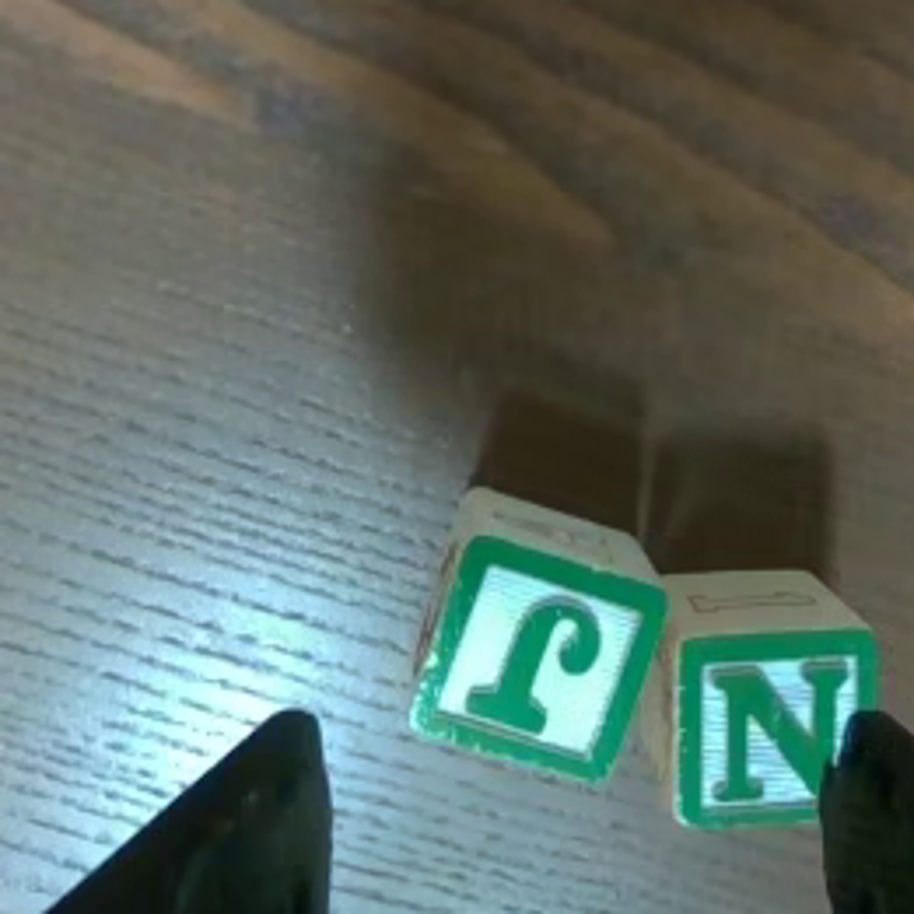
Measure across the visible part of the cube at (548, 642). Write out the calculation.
True span ≈ 3.1 cm
Edge pixels: (432, 605), (645, 674)
Apparent span = √((645 - 432)² + (674 - 605)²) = 224 px
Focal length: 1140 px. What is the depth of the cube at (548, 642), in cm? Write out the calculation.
Distance = focal length · true span / apparent span = 1140 · 3.1 / 224 = 15.8 cm
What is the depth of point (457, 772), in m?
0.189
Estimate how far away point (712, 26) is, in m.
0.182
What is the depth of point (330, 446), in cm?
18.2
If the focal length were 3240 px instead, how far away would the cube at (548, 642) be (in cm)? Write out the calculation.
Distance = focal length · true span / apparent span = 3240 · 3.1 / 224 = 44.8 cm
